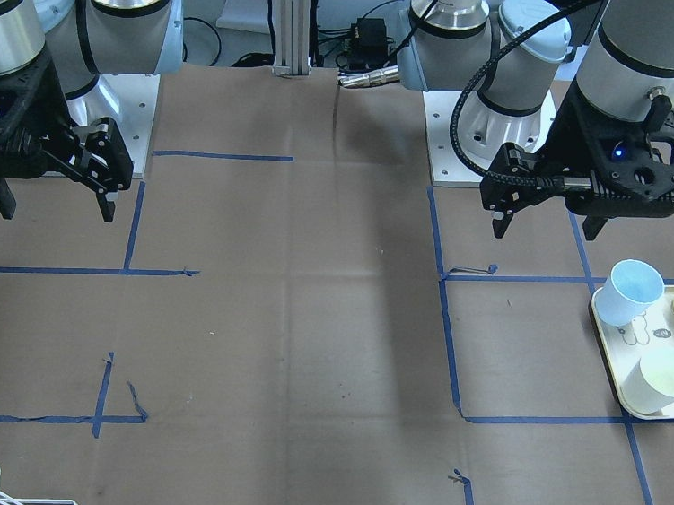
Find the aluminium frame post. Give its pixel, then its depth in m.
(292, 16), 1.087 m
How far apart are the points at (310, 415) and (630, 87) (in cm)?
56.8
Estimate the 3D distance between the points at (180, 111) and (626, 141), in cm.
88.0
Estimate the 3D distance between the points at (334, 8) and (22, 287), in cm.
187.9
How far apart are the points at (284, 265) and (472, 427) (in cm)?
37.6
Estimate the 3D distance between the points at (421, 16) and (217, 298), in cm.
50.6
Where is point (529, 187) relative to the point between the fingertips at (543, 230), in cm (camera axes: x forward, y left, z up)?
-6.3, 3.4, 2.9
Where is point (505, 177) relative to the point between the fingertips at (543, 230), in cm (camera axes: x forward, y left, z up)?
-8.4, 6.0, 3.3
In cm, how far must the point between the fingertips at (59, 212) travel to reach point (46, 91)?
15.3
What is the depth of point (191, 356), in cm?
89.8
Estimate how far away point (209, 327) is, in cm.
91.5
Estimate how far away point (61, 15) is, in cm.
89.4
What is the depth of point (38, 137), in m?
0.484
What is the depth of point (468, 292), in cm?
97.6
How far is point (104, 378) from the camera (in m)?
0.871
